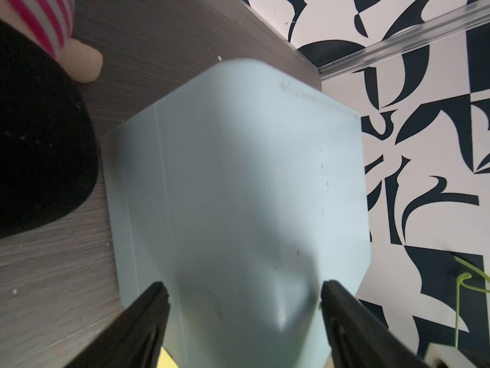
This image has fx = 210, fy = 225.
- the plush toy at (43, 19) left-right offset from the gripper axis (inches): 4.1 left
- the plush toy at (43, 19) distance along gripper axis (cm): 6.8
